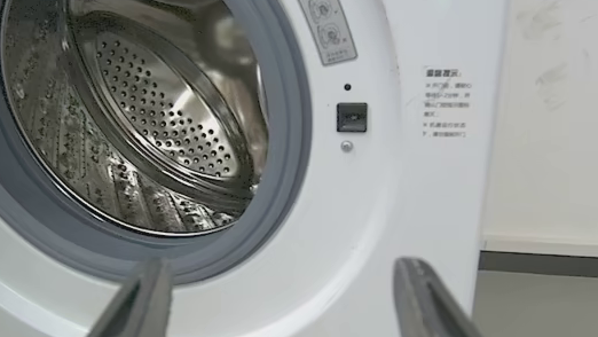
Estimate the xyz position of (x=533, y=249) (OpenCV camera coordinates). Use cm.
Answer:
(42.2, 14.7, 103.8)

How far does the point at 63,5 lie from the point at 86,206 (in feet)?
1.18

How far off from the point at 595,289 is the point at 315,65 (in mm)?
840

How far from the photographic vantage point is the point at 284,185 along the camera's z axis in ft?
1.50

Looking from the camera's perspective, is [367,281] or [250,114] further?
[250,114]

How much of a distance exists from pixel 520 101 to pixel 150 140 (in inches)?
23.51

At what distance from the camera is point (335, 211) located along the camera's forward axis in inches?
17.99

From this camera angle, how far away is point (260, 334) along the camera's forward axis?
51.3cm

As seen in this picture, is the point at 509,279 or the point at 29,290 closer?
the point at 29,290

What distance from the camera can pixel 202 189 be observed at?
0.88 meters

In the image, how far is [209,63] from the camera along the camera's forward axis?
83.6 centimetres

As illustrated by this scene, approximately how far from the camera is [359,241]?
45.8cm

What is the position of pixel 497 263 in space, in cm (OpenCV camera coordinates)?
(37.0, 17.8, 106.8)

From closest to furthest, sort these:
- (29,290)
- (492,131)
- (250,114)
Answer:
(492,131) < (29,290) < (250,114)

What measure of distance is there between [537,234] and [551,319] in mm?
161

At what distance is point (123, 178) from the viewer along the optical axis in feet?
2.65

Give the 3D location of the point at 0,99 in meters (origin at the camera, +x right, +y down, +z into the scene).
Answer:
(-0.294, -0.068, 0.553)

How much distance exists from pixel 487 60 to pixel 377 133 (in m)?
0.09

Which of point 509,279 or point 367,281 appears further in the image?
point 509,279

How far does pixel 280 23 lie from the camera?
0.41 metres

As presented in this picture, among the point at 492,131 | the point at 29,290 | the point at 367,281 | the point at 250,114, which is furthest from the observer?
the point at 250,114

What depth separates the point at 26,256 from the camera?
550mm

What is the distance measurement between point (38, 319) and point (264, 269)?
0.849 ft
